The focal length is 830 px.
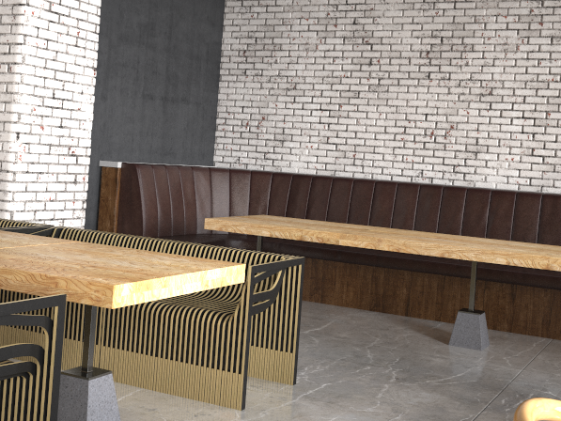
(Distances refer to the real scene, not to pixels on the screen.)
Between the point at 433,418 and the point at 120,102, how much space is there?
4505 mm

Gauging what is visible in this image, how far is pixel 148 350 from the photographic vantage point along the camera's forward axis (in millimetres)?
4488

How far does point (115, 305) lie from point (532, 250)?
3.63 metres

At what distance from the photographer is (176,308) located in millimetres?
4441

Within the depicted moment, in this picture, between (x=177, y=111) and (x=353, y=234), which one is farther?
(x=177, y=111)

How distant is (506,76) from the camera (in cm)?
775

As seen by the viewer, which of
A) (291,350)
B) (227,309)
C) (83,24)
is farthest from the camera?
(83,24)

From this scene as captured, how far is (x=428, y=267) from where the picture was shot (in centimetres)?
710

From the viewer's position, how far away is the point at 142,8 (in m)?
7.80

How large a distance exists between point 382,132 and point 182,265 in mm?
4876

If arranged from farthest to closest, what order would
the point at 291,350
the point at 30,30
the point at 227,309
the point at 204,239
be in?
the point at 204,239 > the point at 30,30 > the point at 291,350 > the point at 227,309

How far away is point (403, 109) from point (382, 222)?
48.2 inches

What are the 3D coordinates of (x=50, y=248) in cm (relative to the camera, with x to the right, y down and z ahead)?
(-112, 18, 406)

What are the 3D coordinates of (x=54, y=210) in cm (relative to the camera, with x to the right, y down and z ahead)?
(-168, 0, 623)

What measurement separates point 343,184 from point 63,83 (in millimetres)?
2983

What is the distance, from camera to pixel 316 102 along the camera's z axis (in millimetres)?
8646

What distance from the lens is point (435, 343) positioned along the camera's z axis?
6.20 metres

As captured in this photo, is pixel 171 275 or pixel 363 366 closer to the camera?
pixel 171 275

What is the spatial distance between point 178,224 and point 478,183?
2.86 metres

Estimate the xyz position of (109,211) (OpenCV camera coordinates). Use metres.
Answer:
(-1.52, 0.01, 7.44)

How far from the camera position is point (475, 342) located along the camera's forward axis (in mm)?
6093

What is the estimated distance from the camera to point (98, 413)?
12.3ft
